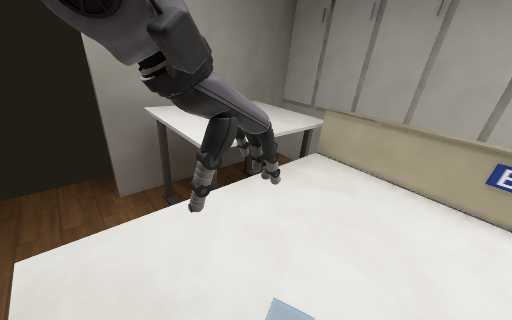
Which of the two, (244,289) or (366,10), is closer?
(244,289)

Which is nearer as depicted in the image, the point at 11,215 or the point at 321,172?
the point at 321,172

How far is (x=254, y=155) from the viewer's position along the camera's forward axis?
1.024 feet

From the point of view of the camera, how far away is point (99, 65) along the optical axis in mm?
1729

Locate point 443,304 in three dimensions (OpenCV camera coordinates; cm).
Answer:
(67.0, 51.7, 74.7)

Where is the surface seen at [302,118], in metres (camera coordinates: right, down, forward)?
(0.456, -0.407, 2.050)

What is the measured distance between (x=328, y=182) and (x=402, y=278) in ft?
2.362

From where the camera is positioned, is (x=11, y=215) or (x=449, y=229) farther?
(x=11, y=215)

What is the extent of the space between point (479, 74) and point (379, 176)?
1255mm

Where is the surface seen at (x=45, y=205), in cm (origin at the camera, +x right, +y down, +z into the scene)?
(-204.9, 44.3, 203.5)

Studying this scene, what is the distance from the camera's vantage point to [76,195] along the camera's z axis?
2.210 meters

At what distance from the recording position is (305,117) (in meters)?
2.102

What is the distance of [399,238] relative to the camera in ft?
3.380

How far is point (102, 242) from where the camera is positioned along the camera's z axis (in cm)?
85.7

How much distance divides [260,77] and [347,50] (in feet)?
3.678

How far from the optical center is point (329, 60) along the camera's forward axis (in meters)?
2.642

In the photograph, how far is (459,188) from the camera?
127.1 centimetres

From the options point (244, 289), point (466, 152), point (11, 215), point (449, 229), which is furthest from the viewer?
point (11, 215)

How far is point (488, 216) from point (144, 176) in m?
2.824

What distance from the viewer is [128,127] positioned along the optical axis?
2044 millimetres

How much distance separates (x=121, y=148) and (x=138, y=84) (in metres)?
0.647

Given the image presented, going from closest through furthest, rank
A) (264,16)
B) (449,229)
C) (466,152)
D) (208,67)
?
(208,67), (449,229), (466,152), (264,16)

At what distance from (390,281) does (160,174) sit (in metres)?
2.342
